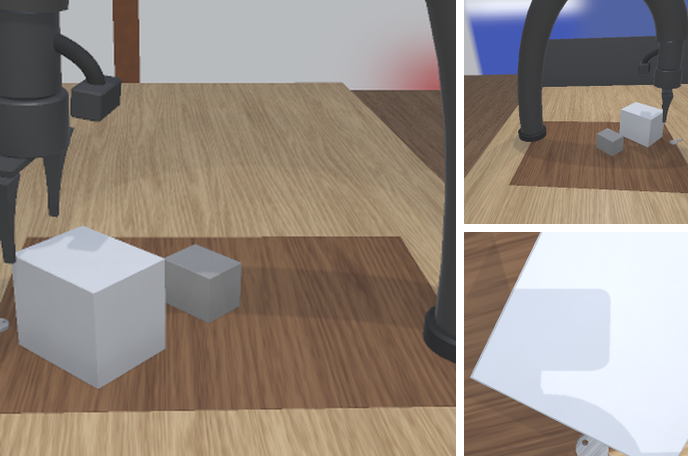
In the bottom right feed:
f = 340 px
camera-to-box located at [639, 296] distance (millimeters): 115
farther from camera (the key located at [601, 455] vs the spot at [664, 388]): key located at [601, 455]
the spot at [529, 418] range from camera (millimeters): 216
